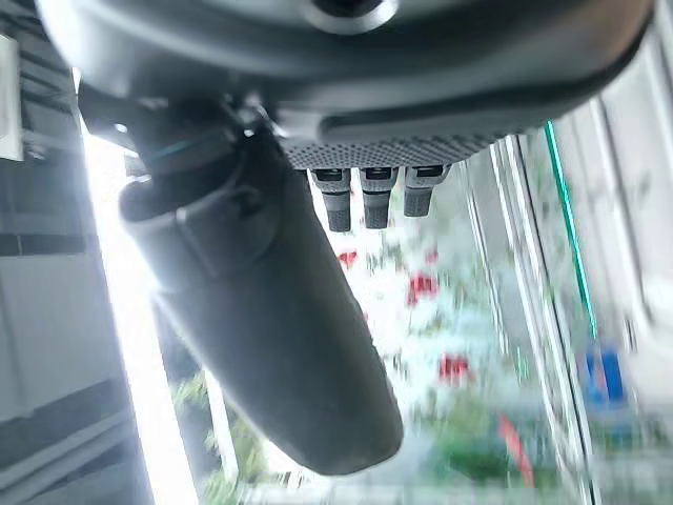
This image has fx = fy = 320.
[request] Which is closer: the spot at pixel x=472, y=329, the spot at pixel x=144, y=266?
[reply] the spot at pixel x=144, y=266
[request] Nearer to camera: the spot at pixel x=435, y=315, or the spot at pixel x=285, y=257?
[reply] the spot at pixel x=285, y=257
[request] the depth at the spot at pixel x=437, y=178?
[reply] 12.1cm
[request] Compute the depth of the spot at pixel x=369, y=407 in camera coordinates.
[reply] 8.7cm
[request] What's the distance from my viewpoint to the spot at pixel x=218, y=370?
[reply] 7.2cm
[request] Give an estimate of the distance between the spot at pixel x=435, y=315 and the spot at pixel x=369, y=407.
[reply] 105.1cm
